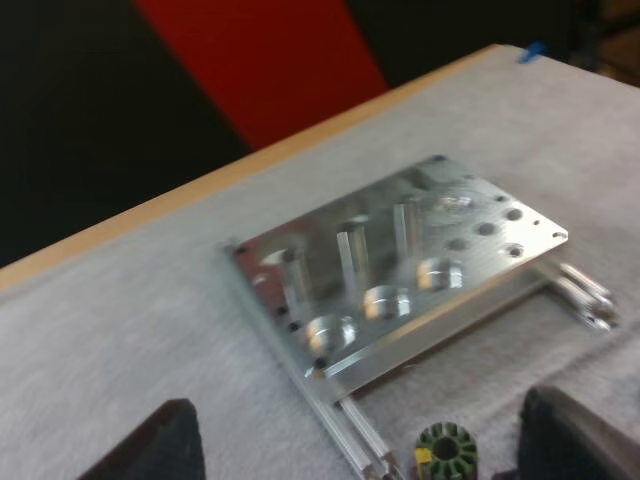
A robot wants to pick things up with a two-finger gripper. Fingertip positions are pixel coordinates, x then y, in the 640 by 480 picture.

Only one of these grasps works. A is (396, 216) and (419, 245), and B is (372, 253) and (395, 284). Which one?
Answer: A

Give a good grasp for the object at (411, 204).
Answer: [[394, 251], [421, 209]]

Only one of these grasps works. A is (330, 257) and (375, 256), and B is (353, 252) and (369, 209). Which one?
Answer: A

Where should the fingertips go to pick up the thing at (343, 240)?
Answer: [[331, 259], [375, 252]]

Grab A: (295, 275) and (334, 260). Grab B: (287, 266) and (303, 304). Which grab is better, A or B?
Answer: B

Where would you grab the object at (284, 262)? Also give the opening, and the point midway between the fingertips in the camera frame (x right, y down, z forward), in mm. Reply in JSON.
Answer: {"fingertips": [[264, 284], [328, 285]], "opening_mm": 53, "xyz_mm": [-29, 28, 488]}

